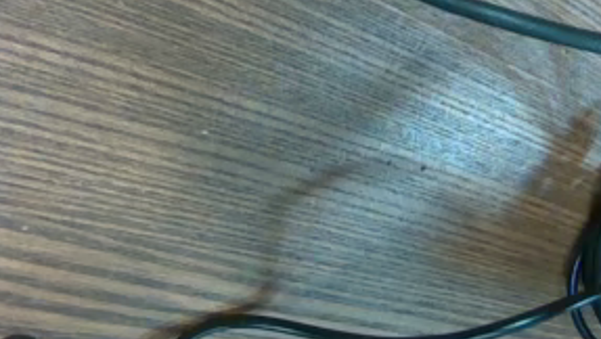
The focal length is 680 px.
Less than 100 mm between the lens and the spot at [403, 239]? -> no
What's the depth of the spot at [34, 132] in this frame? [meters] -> 0.146 m
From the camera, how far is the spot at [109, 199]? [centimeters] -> 15.7 cm
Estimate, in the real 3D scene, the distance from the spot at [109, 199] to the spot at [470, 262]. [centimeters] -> 10.9 cm
